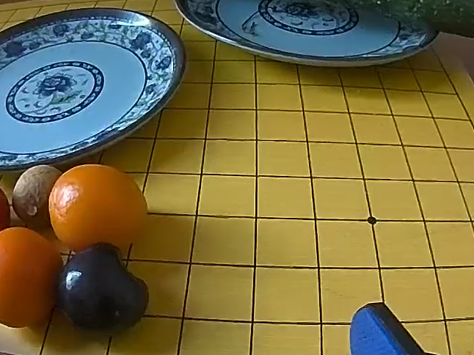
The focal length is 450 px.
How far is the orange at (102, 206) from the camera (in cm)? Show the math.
Actual size ≈ 3.4 cm
Edge pixels: (49, 208), (146, 206)
Size in the image = √((146 − 49)² + (208 − 206)²) = 97 px
Depth = focal length × actual size / size in the image = 450 × 3.4 / 97 = 15.8 cm
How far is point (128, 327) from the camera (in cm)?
13.8
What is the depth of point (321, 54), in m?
0.237
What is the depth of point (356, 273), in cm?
15.3
